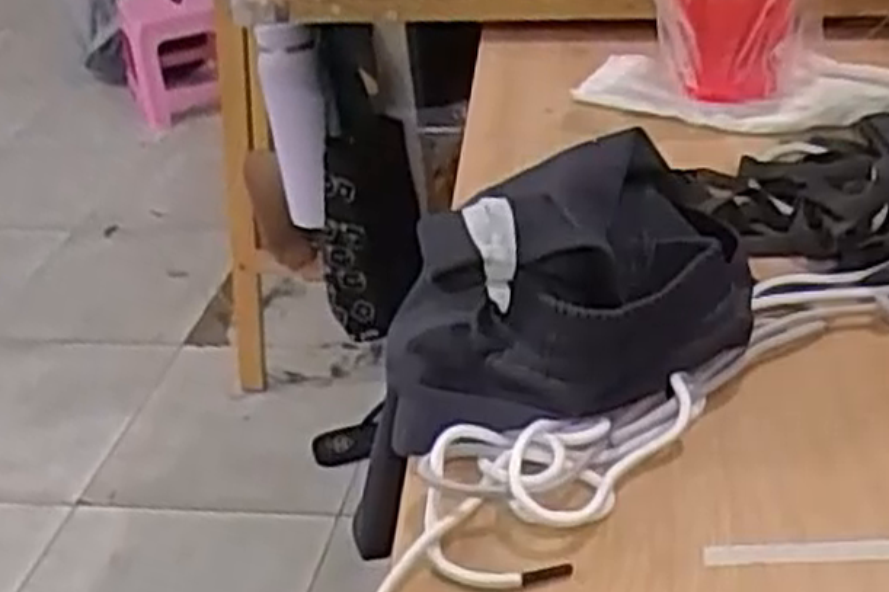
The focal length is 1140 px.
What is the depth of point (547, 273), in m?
0.583
